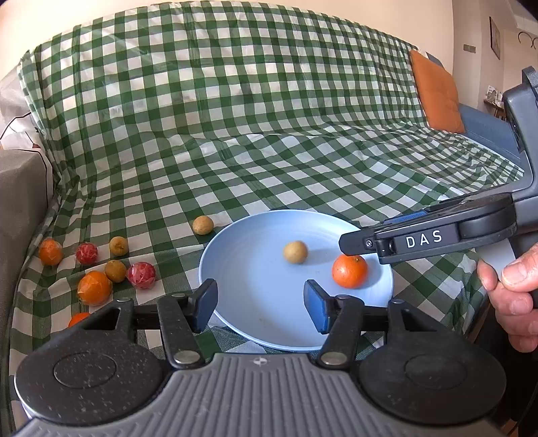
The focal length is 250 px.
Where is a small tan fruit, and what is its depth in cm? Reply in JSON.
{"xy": [295, 252], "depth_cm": 27.1}
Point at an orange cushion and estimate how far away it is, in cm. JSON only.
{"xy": [437, 94], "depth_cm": 86.2}
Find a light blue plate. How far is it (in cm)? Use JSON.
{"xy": [255, 302], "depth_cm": 23.3}
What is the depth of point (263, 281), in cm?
25.7
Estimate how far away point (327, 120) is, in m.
0.70
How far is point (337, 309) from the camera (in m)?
0.10
